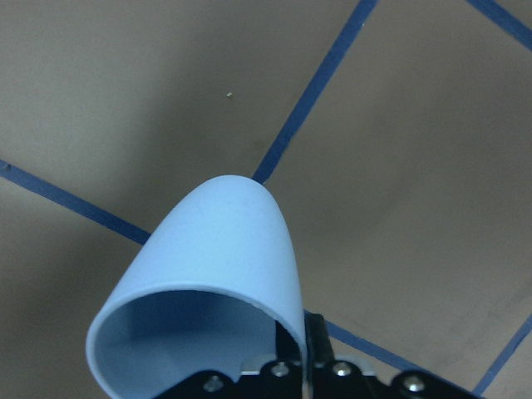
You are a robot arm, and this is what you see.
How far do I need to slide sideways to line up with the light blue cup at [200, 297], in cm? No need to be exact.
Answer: left 5
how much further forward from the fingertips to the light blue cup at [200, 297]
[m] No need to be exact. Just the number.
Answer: 0.05
